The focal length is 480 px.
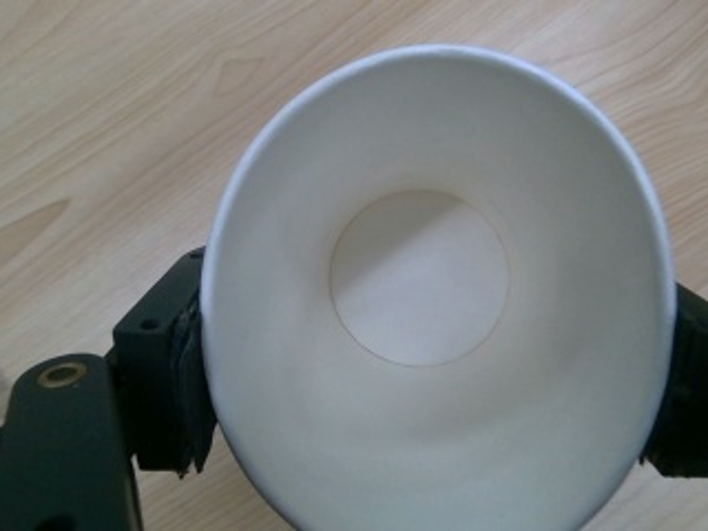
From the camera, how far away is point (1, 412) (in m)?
0.16

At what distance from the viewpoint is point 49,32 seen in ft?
0.57

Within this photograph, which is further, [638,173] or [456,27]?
[456,27]

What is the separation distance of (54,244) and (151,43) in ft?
0.26

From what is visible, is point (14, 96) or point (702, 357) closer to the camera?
point (702, 357)

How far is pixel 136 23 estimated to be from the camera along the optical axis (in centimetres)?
17.5

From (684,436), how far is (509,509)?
29 millimetres

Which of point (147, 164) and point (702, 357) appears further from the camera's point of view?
point (147, 164)

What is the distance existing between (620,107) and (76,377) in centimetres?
18.1

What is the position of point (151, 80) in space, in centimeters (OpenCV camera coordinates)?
(-7.3, -6.6, 17.2)

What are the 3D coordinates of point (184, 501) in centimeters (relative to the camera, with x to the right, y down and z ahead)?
(-5.4, 7.5, 15.1)

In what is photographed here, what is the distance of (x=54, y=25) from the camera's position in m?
0.17

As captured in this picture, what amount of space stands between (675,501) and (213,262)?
0.532 feet

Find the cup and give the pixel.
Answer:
(428, 288)

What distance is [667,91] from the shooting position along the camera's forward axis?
0.553ft

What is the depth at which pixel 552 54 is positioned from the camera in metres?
0.17

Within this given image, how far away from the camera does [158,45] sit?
17.3 cm

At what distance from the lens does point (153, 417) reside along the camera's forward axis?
0.07 meters
